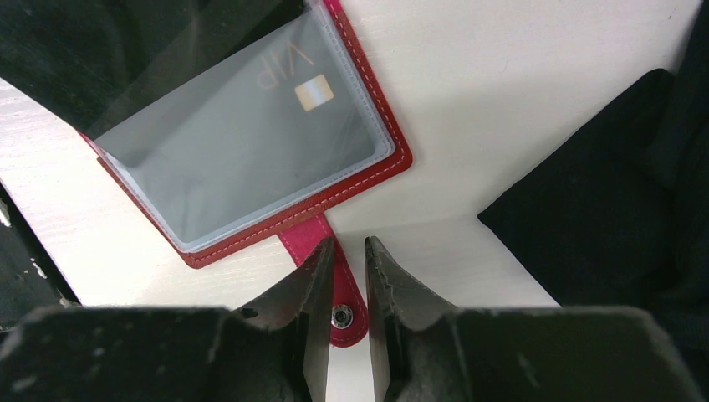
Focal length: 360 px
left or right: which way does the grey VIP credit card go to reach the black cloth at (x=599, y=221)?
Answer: Right
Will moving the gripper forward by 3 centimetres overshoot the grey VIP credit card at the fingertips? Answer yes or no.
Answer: Yes
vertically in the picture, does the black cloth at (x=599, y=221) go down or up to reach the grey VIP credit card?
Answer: Up
